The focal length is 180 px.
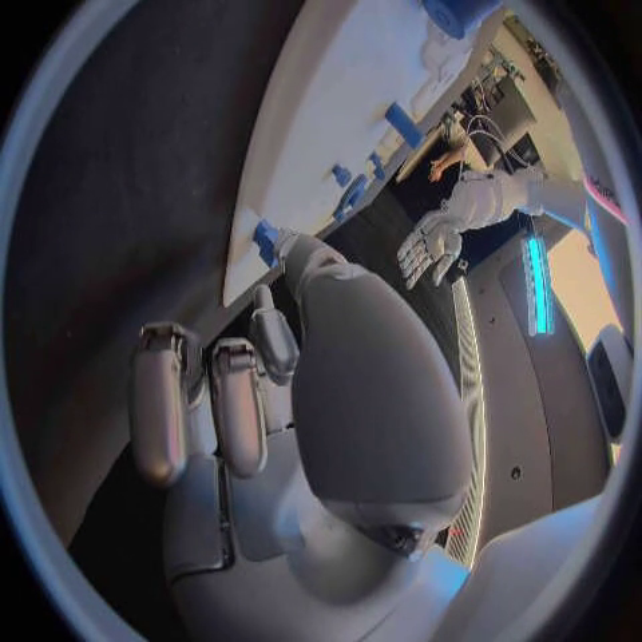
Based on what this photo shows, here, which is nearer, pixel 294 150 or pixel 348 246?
pixel 294 150

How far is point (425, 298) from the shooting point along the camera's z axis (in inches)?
62.03

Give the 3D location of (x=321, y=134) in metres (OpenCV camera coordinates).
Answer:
(0.004, -0.083, 0.080)

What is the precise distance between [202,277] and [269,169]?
8.2cm

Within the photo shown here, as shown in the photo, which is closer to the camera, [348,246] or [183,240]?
[183,240]

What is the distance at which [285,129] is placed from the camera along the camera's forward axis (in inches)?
2.39

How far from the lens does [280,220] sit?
138 mm

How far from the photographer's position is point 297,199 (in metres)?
0.134

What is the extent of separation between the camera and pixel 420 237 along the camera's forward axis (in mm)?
359

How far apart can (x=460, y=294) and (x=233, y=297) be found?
3041mm

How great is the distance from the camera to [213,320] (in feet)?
0.637

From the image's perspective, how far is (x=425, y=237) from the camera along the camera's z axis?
0.351m

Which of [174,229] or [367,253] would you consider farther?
[367,253]

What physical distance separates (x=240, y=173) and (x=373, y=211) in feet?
6.010

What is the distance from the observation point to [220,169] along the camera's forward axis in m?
0.068

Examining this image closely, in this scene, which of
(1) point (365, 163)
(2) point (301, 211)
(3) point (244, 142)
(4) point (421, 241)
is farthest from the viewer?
(4) point (421, 241)

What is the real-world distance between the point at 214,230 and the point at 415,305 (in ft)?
5.167

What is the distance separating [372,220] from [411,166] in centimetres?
59.2

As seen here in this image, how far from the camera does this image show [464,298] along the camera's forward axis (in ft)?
6.804

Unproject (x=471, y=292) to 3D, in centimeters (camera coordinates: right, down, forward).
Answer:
(227.5, -33.2, 203.4)

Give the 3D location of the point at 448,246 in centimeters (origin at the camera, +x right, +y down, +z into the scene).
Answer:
(28.8, -12.8, 31.4)

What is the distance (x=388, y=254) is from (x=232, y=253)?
1.556 metres

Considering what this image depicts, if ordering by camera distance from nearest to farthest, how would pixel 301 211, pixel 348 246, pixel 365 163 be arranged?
pixel 301 211 < pixel 365 163 < pixel 348 246
